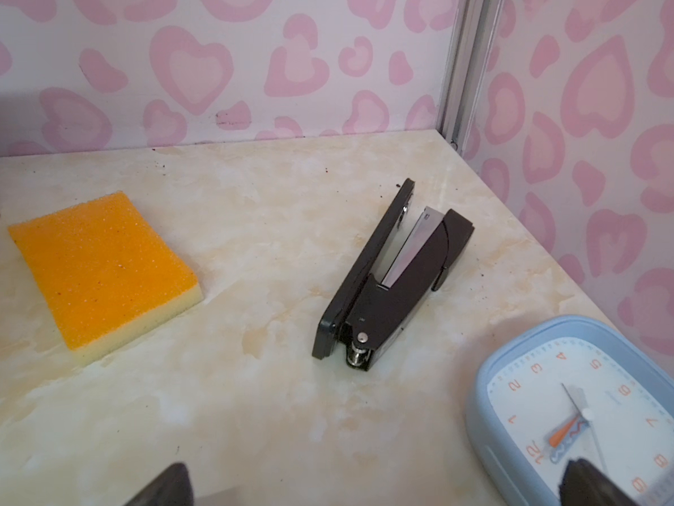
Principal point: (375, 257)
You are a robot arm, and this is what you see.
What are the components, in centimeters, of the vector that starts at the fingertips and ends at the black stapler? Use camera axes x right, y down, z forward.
(-0.3, -2.8, 12.7)
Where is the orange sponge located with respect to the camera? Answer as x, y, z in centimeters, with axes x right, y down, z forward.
(-15.5, 1.0, 22.7)
